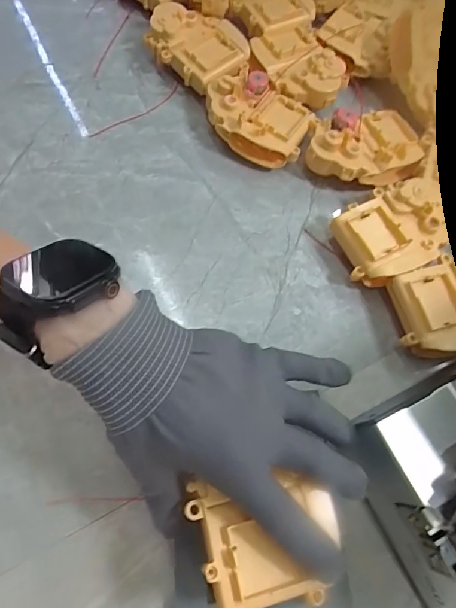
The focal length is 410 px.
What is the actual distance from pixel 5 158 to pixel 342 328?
0.33 meters

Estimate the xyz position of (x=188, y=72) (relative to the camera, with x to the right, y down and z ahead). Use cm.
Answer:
(-3.7, -21.6, 37.9)

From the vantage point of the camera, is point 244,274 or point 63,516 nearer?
point 63,516

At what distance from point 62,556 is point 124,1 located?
52.3 cm

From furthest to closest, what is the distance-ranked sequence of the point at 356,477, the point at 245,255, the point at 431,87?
the point at 431,87 → the point at 245,255 → the point at 356,477

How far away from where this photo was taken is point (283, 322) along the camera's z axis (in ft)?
1.06

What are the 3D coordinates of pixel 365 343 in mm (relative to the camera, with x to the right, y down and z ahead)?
(110, 32, 325)

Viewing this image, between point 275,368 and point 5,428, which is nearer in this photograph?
point 275,368

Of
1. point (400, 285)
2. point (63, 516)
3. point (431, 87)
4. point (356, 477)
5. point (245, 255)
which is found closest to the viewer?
point (356, 477)

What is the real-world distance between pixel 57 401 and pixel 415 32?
432 mm

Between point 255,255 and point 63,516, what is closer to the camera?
point 63,516

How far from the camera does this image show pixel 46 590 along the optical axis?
0.827 feet

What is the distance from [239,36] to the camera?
1.307ft

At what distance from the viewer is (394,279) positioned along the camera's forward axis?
31.5cm

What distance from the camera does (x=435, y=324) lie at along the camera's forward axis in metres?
0.30

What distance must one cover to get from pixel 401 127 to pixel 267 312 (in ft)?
0.70

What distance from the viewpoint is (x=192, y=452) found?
7.54 inches

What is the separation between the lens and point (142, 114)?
39.2cm

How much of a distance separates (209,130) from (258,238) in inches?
4.81

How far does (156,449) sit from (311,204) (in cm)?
26.0

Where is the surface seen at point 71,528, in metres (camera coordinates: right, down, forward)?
(-0.102, 0.146, 0.265)

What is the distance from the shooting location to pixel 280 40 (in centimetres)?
40.1

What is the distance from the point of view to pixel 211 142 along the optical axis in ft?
1.26
